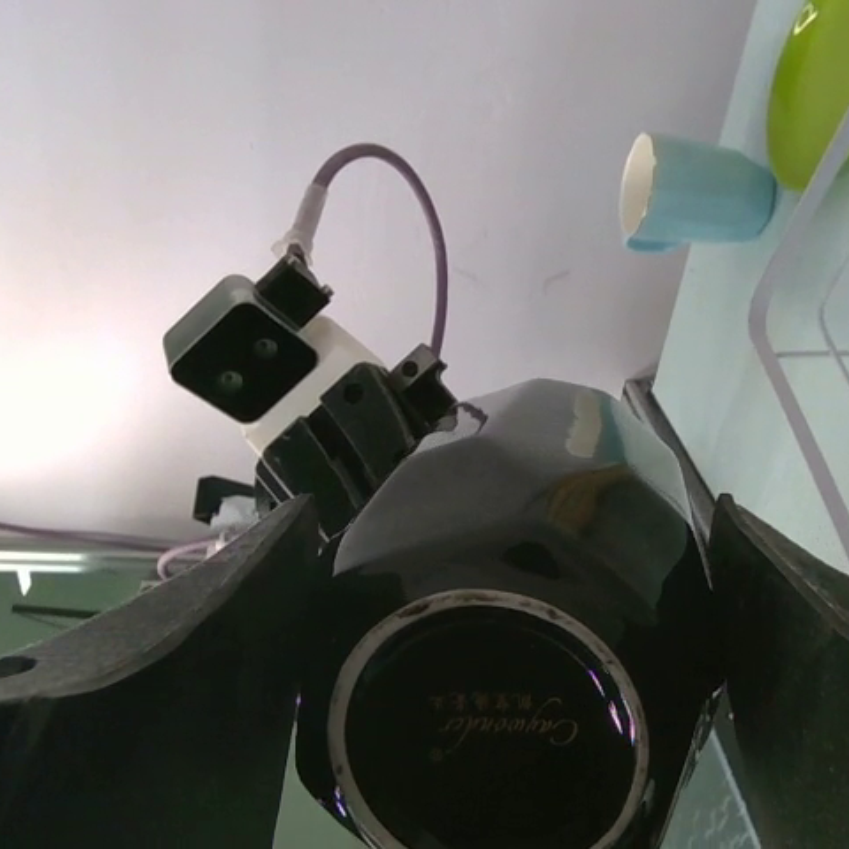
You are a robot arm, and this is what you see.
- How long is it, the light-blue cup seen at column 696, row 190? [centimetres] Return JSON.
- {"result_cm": 12.7}
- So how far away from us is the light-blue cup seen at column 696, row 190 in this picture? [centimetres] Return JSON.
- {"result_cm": 60.0}
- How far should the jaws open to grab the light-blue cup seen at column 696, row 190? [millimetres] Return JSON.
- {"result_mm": 76}
